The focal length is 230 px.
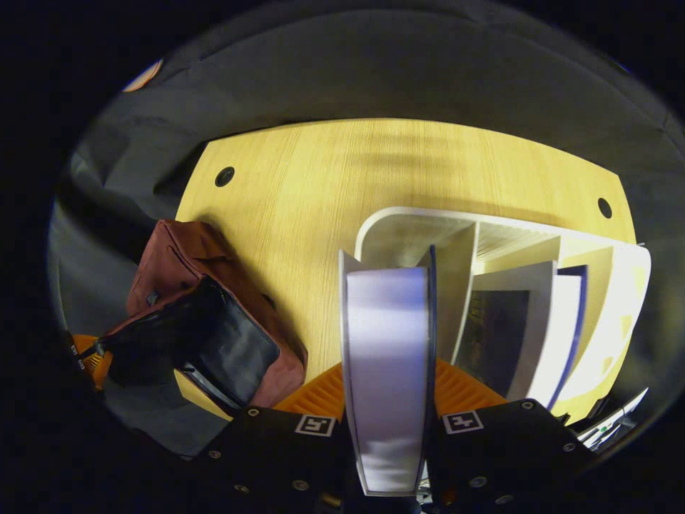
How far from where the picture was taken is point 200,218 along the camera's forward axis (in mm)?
449

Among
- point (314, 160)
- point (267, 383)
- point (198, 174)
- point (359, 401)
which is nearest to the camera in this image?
point (359, 401)

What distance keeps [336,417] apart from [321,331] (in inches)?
11.42

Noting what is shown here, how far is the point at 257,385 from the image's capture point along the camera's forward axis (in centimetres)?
33.0

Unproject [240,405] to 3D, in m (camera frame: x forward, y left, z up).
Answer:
(0.337, 0.226, -0.332)

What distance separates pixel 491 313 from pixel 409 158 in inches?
12.63

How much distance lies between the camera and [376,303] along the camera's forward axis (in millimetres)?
98

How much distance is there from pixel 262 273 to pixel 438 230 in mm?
311

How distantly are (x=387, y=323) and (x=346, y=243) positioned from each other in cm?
27.2

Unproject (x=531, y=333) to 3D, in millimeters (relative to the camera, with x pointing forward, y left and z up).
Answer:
(93, -108, -51)

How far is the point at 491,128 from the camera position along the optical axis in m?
0.311

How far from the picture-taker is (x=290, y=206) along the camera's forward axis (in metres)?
0.394

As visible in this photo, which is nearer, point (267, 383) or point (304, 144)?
point (267, 383)

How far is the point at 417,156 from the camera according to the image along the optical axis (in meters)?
0.351

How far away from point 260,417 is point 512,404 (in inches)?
4.03

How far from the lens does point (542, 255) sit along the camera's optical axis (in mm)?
147

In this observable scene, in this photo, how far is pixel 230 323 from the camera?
13.81 inches

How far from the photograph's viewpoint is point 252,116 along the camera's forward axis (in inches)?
14.34

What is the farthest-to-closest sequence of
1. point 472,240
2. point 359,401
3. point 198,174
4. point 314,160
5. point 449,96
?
point 198,174
point 314,160
point 449,96
point 472,240
point 359,401

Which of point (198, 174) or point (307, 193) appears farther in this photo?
point (198, 174)

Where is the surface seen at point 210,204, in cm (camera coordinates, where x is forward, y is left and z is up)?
(44.8, 30.7, 13.4)

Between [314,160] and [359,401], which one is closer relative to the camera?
[359,401]

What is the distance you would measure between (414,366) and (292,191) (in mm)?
383
